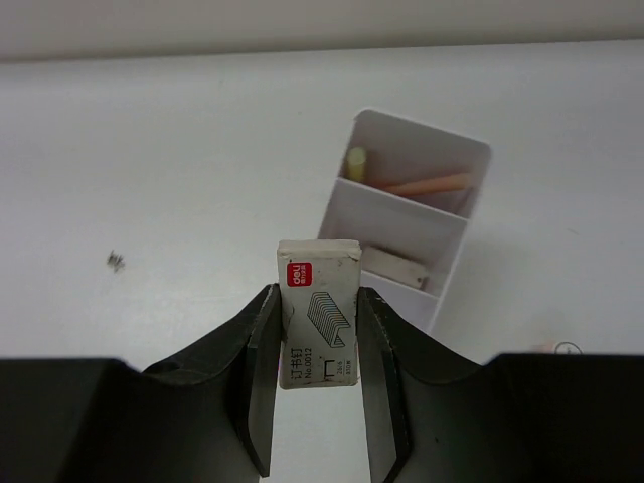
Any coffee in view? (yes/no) No
Can the camera see the white container right now? (yes/no) Yes
The yellow-green pen and the surface at [552, 175]: which of them is farther from the lens? Tell me briefly. The farther one is the surface at [552, 175].
Can you see a staple box? (yes/no) Yes
